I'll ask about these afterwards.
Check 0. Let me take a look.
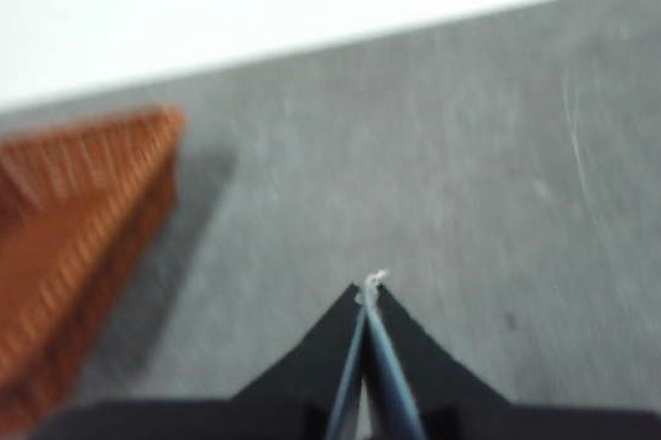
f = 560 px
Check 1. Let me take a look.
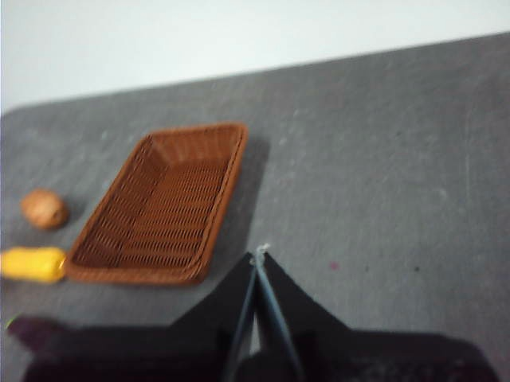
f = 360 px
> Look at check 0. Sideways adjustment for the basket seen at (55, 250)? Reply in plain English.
Looks like 24.4 cm to the left.
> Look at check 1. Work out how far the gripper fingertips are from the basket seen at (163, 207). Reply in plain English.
The gap is 44.6 cm.
